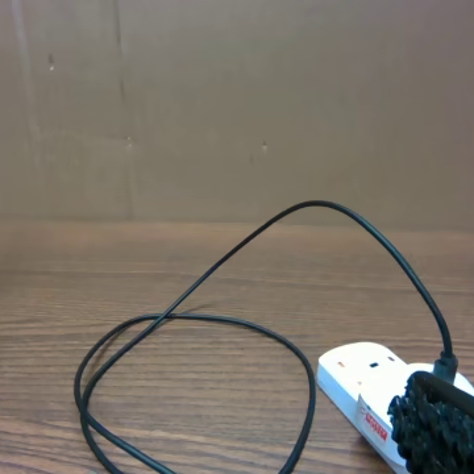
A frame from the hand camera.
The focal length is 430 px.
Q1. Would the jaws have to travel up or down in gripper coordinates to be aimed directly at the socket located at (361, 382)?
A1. Down

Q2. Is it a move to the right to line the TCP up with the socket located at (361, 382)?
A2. Yes

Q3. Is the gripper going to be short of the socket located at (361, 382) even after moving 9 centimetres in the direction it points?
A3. Yes

